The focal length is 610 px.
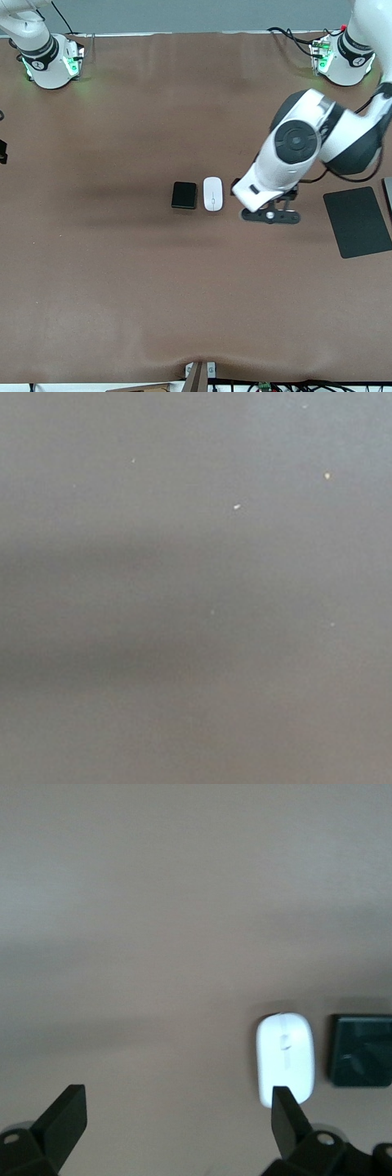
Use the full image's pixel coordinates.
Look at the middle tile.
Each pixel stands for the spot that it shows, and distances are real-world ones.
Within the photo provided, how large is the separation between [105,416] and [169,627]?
0.194m

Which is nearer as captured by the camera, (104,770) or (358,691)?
(358,691)

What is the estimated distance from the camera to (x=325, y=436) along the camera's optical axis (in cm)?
51.4

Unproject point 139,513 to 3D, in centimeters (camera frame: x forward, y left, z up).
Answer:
(54.2, 4.9, 6.6)

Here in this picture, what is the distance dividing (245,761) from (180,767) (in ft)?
0.211

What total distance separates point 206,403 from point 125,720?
302 millimetres

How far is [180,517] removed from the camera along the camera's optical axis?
1.769 feet

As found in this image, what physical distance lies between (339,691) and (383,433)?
0.236 meters

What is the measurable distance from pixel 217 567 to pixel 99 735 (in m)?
0.201

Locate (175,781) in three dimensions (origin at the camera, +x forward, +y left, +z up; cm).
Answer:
(59.2, 1.9, -19.0)

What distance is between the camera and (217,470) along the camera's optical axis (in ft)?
1.733

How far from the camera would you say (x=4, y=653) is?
58.1cm

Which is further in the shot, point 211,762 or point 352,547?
point 211,762

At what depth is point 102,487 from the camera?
1.773ft

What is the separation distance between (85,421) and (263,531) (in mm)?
181

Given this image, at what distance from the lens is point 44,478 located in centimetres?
54.4

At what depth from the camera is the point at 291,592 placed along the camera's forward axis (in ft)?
1.785

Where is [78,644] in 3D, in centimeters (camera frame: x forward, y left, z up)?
(57.2, 10.8, -5.3)

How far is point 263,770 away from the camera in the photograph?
0.582m

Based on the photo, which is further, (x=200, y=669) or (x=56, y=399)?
(x=200, y=669)

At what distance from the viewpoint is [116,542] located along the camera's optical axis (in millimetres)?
549
